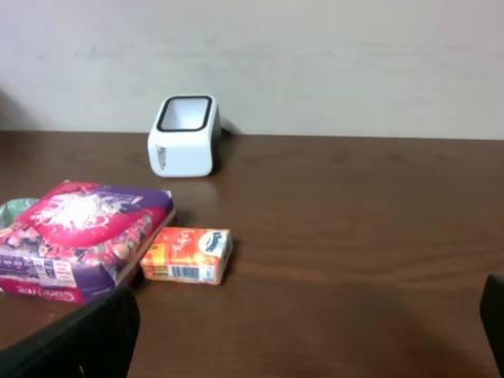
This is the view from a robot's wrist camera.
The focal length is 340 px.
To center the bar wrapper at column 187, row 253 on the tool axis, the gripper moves 0.10m left and 0.11m down.
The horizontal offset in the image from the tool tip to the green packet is 0.31m left.
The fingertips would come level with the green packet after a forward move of 0.23m.
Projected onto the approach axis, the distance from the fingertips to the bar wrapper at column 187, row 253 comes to 0.18m.
